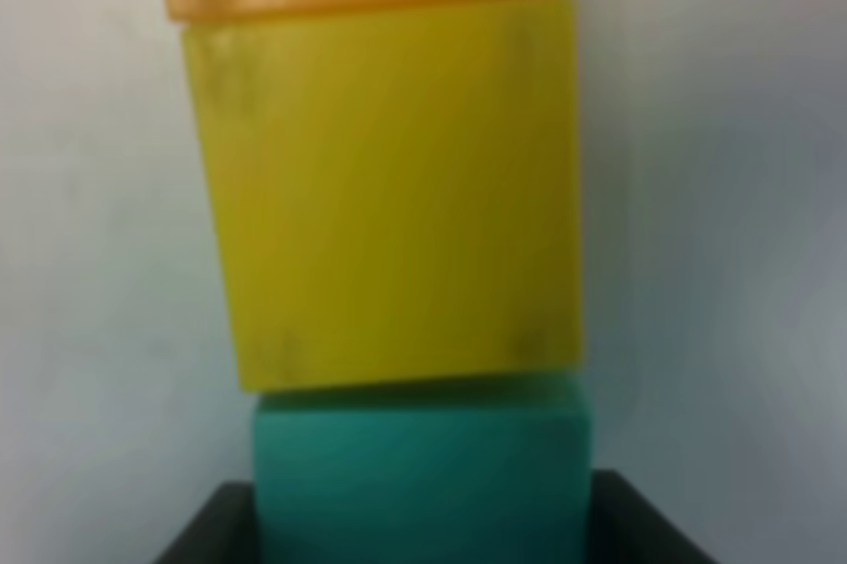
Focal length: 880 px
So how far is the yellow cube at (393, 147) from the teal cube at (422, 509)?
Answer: About 4.7 cm
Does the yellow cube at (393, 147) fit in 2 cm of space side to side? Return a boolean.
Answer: False
